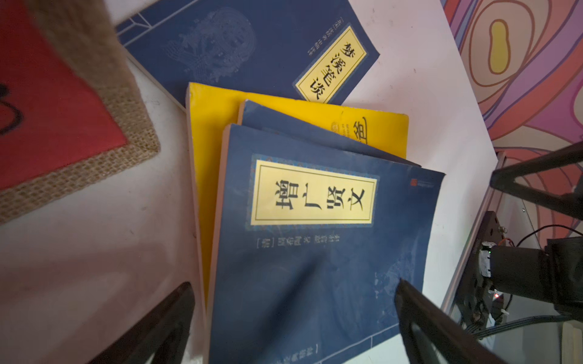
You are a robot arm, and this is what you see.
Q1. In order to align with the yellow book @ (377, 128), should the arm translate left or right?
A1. right

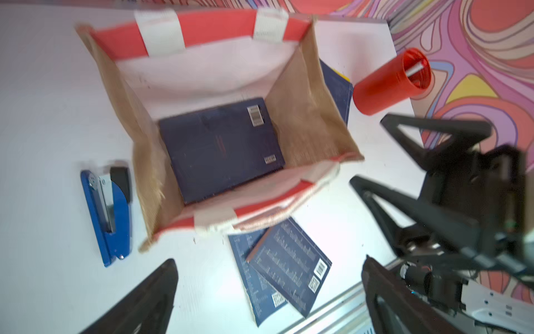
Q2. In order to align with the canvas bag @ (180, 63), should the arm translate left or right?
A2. left

